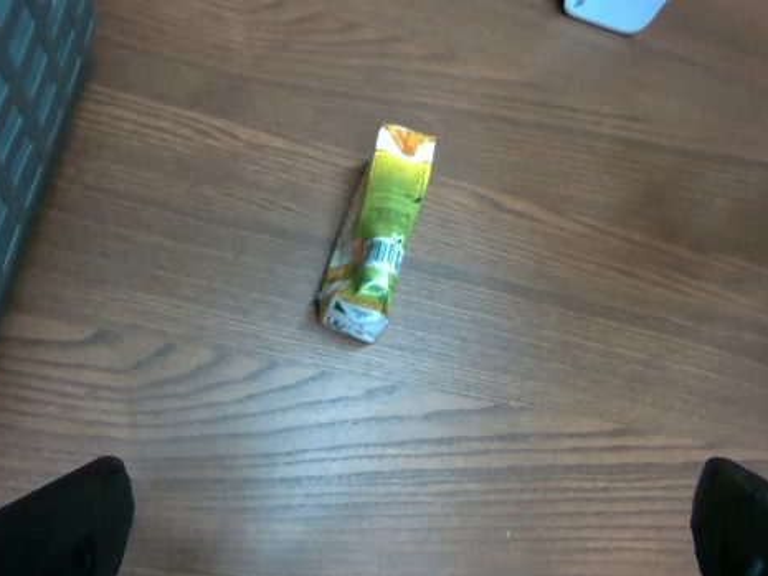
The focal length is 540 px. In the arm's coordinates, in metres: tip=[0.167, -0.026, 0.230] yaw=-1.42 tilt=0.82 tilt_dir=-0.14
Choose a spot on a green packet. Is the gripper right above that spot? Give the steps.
Green packet: pixel (355, 297)
Going straight down, the gripper lands at: (280, 479)
Gap right in the picture ≈ 0.030 m
Gap up in the picture ≈ 0.100 m
Picture right, in the arm's axes = (cos(yaw), sin(yaw)) = (cos(-1.42), sin(-1.42)) = (0.150, -0.989)
Picture up, in the arm's axes = (-sin(yaw), cos(yaw)) = (0.989, 0.150)
Move = gap right × picture right + gap up × picture up = 0.030 × (0.150, -0.989) + 0.100 × (0.989, 0.150) = (0.103, -0.015) m
New position = tip + move = (0.167, -0.026) + (0.103, -0.015) = (0.270, -0.041) m
Distance to move = √(0.103² + (-0.015)²) = 0.104 m
Lined up (within 0.02 m)? 0.104 ≥ 0.02, so no
